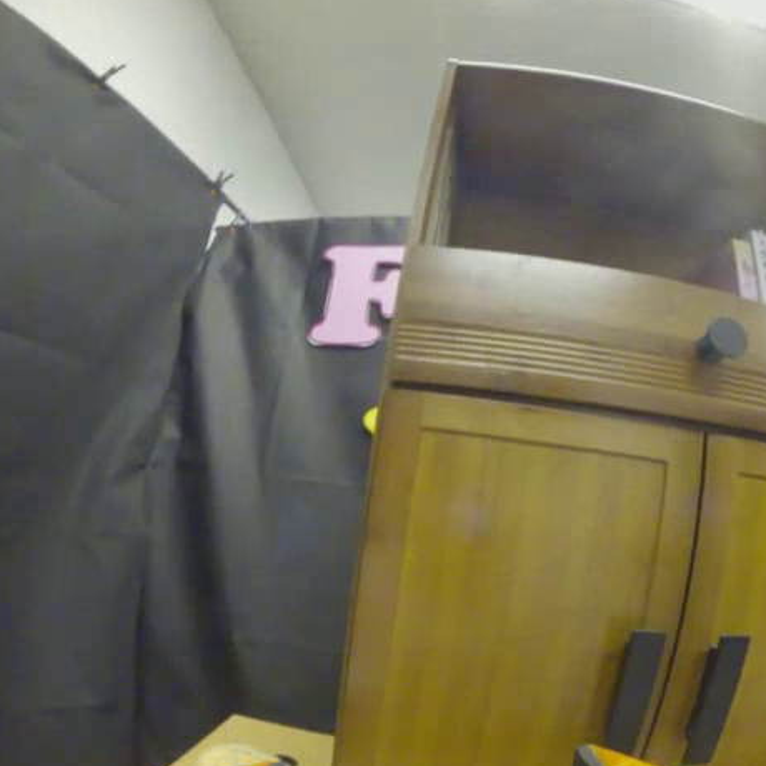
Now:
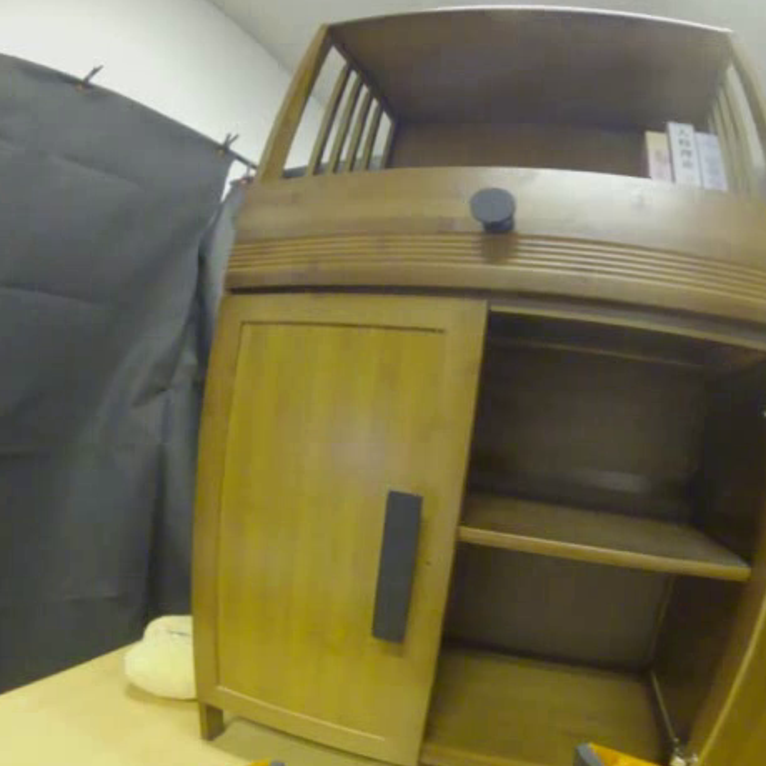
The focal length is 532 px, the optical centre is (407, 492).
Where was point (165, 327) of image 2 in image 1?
[145, 392]
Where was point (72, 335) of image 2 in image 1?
[48, 396]
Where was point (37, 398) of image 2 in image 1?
[8, 468]
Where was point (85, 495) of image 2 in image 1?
[59, 585]
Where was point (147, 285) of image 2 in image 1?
[127, 347]
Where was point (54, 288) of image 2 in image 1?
[32, 339]
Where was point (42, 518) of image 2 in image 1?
[13, 612]
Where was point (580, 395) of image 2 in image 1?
hidden
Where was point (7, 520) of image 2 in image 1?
out of view
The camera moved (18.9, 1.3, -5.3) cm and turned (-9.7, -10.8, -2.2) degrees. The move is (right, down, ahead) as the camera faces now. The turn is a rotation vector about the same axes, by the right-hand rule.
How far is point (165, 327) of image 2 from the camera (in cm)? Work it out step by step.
Match in image 1: (145, 392)
Lens distortion: too large to triangulate
Depth by eye ≈ 95.9 cm
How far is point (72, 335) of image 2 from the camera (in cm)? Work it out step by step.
Match in image 1: (48, 396)
Lens distortion: too large to triangulate
Depth by eye ≈ 78.2 cm
